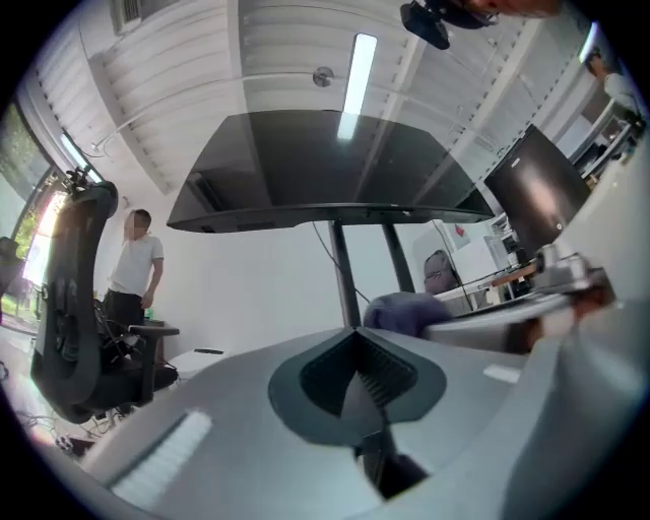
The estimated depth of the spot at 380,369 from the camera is 7 cm.
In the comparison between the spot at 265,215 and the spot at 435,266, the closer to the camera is the spot at 265,215.
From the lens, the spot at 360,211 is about 38 cm away.
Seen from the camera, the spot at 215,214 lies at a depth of 31 cm.
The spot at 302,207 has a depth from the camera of 34 cm.
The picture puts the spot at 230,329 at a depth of 108 cm.
